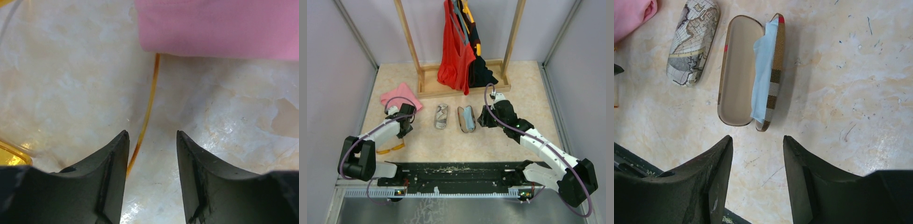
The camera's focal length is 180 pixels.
1. how much to nudge the hand left or right for the sunglasses at (13, 155)
I need it in cm. Roughly is fine.
Left 14 cm
2. Under 4 cm from my fingertips to the pink folded cloth at (220, 28)?
No
